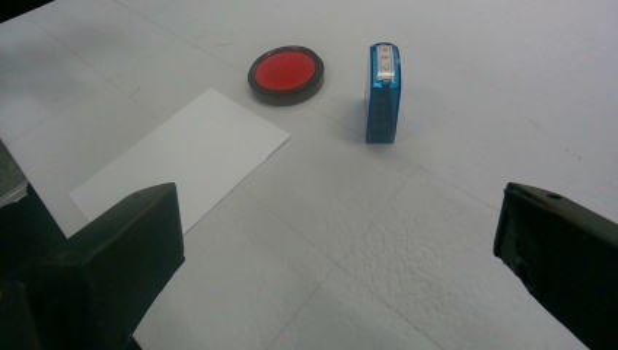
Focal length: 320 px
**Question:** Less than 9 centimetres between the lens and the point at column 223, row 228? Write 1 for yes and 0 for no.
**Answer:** 0

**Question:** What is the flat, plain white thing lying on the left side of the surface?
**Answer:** A sheet of paper.

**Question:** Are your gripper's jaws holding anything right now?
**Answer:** No, they're empty.

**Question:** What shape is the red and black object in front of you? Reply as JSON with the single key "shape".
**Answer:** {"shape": "round"}

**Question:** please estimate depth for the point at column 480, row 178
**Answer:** Close to 21 centimetres.

